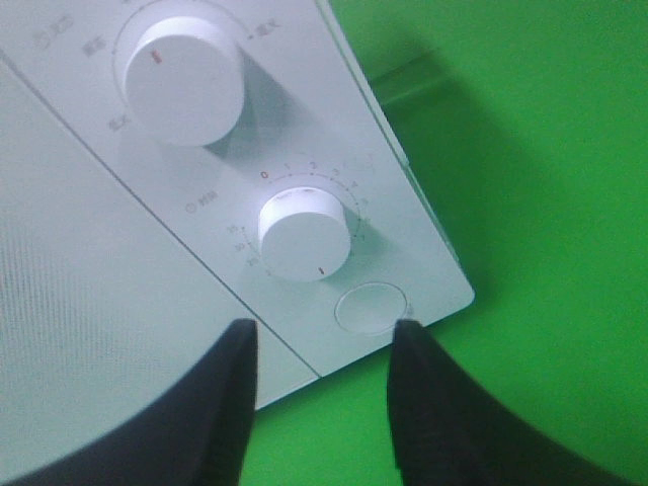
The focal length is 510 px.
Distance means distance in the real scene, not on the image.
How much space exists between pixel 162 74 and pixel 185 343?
0.449 feet

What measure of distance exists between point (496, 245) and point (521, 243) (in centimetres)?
1.4

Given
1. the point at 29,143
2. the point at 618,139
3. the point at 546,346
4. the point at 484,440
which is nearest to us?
the point at 484,440

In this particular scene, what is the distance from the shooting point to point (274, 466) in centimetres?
26.4

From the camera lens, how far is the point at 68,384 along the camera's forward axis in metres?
0.247

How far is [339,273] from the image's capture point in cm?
22.9

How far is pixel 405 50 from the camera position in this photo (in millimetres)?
531

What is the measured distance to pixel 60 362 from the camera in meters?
0.239

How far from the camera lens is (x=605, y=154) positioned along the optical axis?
29.6 cm

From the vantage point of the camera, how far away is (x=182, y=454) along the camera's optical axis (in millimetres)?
66

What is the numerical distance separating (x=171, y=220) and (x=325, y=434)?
13.8 cm

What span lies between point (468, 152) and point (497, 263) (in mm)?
110

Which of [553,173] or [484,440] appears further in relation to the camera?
[553,173]

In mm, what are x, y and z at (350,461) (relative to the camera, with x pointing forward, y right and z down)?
(244, 12, 113)

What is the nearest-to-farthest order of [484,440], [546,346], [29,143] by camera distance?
[484,440] < [29,143] < [546,346]

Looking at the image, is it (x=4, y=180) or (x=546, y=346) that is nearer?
(x=4, y=180)

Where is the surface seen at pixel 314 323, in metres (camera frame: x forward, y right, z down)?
(0.245, -0.005, 0.048)

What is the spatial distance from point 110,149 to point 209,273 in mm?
67

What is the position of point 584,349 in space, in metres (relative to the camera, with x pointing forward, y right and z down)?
(0.221, 0.112, 0.054)

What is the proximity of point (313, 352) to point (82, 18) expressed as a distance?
17.6 cm

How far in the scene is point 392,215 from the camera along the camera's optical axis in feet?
0.704

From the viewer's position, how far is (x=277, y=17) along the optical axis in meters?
0.165

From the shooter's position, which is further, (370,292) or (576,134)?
(576,134)
